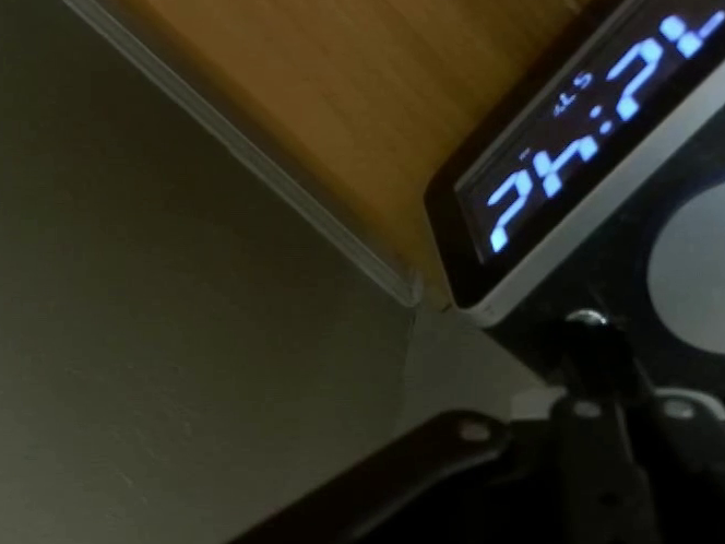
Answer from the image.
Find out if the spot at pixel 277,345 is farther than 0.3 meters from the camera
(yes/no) yes
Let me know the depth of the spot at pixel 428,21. 20.7 centimeters
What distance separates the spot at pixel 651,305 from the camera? 16.1 centimeters
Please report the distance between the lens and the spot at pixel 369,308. 77.8 centimeters
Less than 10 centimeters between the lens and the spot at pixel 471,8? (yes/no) no
